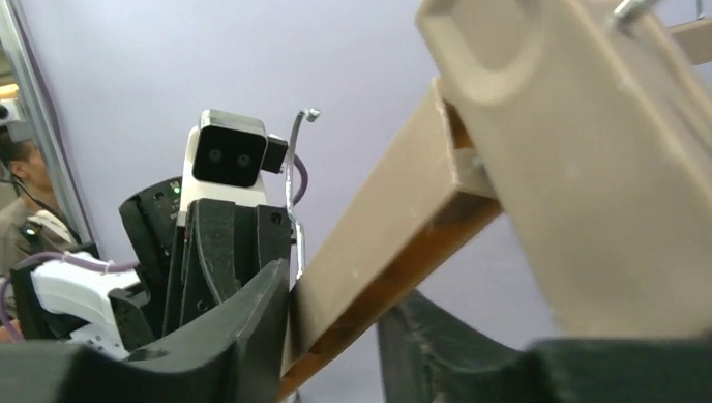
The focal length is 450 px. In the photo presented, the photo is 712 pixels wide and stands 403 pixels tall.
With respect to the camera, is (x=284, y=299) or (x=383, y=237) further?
(x=284, y=299)

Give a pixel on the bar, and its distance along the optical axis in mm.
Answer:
(390, 242), 82 mm

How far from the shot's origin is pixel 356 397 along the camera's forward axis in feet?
2.61

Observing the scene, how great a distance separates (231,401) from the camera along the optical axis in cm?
7.1

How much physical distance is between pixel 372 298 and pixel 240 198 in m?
0.21

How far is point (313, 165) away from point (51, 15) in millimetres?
471

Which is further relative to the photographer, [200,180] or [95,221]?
[95,221]

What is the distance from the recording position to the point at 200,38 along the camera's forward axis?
0.68 metres

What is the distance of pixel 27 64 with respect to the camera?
0.68 m

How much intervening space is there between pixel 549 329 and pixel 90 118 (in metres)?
0.83

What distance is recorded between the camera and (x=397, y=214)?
0.08 m

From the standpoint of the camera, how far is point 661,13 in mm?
633

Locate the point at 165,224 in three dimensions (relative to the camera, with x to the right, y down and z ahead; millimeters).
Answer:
(-142, 17, 326)

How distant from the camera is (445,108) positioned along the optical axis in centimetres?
6.8

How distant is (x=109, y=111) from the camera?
2.325 ft

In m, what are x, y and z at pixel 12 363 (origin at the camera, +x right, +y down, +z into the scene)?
(-0.026, 0.012, 0.032)

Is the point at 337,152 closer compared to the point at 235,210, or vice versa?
the point at 235,210

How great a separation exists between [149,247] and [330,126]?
410 millimetres
